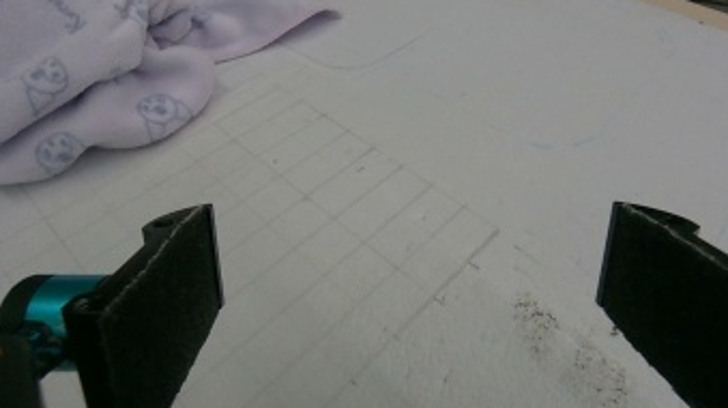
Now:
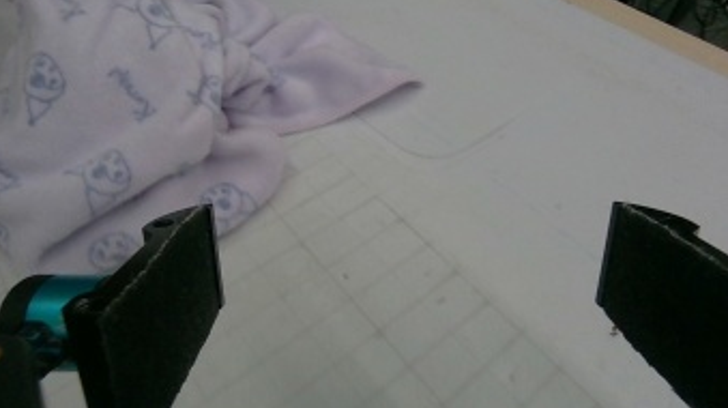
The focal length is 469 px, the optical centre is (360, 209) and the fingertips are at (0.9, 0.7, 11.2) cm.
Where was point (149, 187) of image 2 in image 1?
[86, 90]
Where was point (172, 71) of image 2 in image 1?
out of view
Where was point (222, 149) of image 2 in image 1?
[153, 61]
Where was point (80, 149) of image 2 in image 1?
[18, 59]
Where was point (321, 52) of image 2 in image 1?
out of view
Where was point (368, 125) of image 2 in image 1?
[292, 50]
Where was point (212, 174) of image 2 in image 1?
[146, 86]
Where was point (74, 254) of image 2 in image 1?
[22, 155]
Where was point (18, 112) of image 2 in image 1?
out of view
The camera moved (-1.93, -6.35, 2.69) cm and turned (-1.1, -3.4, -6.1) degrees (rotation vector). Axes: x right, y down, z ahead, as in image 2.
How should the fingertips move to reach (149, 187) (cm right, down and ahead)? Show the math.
Match in image 1: (86, 90)
Lens distortion: small
With the camera's turn undone = (86, 90) rotated by (1.1, 3.4, 6.1) degrees = (135, 58)
Parallax in y = 58 − 187 = -129 px
Pixels from centre = 58 − 209 = -151 px
Depth = (focal length × move down − pixels from centre × move ahead) / parallax = (469 × (-6.35) − (-151) × 2.69) / (-129) = (-2978.15 − (-406.19)) / (-129) = -2571.96 / (-129) = 19.9 cm
Right of the camera = (x − centre x) × depth / focal length = (149 − 360) × 19.9 / 469 = -9.0 cm
Down from the camera = (y − centre y) × depth / focal length = (187 − 209) × 19.9 / 469 = -0.9 cm
From the fingertips = (right, down, depth) − fingertips = (-9.0, -0.9, 19.9) − (0.9, 0.7, 11.2) = (-9.9, -1.6, 8.7) cm
Is that point where the fingertips would close? no
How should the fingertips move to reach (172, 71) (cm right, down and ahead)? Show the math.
Match in image 1: out of view, so can't triangulate
Depth by eye ≈ 20.4 cm
Right of the camera = (x − centre x) × depth / focal length = (172 − 360) × 20.4 / 469 = -8.2 cm
Down from the camera = (y − centre y) × depth / focal length = (71 − 209) × 20.4 / 469 = -6.0 cm
From the fingertips = (right, down, depth) − fingertips = (-8.2, -6.0, 20.4) − (0.9, 0.7, 11.2) = (-9.1, -6.7, 9.2) cm
Is that point where the fingertips would close? no
